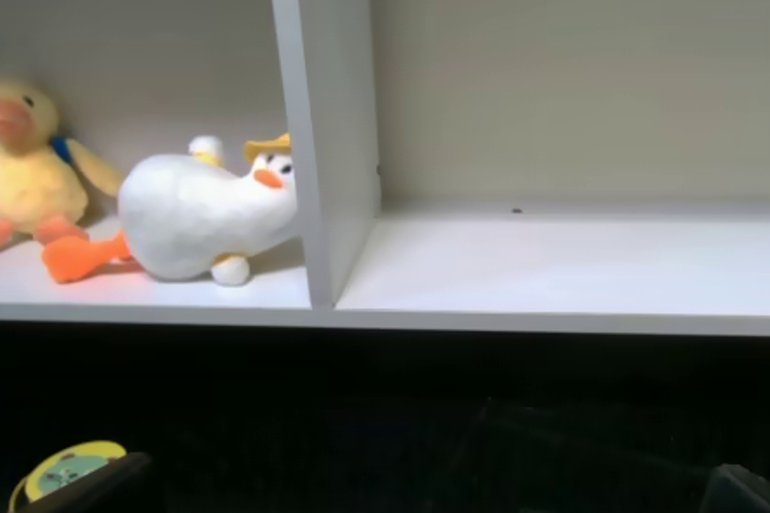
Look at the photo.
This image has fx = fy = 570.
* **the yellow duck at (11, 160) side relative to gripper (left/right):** left
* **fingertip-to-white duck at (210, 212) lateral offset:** left by 13.5 cm
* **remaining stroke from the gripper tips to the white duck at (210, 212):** 24.1 cm
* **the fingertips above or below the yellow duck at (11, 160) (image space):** below
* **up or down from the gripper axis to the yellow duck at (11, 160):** down
